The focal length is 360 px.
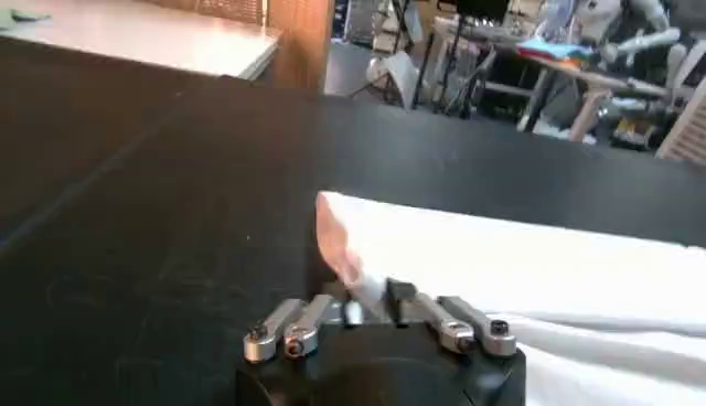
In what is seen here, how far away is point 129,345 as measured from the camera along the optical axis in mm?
179

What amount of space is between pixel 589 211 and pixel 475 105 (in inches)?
167.11

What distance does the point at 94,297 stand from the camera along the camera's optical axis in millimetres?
199

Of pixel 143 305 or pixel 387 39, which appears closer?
pixel 143 305

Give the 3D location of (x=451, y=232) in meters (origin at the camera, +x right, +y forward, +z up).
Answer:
(0.080, 0.289, -0.023)

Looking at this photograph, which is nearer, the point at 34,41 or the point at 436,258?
the point at 436,258

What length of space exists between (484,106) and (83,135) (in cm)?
449.1

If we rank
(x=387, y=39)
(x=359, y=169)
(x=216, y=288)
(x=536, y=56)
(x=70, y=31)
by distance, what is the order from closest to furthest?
(x=216, y=288)
(x=359, y=169)
(x=70, y=31)
(x=536, y=56)
(x=387, y=39)

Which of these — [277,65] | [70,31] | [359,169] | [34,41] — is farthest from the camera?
[277,65]

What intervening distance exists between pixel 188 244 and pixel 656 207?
518mm

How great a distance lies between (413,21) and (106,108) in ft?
13.233

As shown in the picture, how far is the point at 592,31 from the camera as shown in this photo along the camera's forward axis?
8.892 ft

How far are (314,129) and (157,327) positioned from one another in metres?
0.312

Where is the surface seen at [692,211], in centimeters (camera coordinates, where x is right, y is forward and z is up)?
(42.0, 44.5, -1.0)

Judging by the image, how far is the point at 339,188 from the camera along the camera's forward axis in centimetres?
34.8

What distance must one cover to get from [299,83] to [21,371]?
1.012 metres

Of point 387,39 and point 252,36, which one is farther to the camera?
point 387,39

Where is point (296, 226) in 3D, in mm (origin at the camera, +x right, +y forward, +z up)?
(-42, 285, -18)

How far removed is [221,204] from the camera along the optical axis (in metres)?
0.292

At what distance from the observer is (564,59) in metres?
1.745

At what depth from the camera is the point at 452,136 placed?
52.2cm

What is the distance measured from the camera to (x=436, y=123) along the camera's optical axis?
56.1 cm

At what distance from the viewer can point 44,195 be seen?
26.2cm
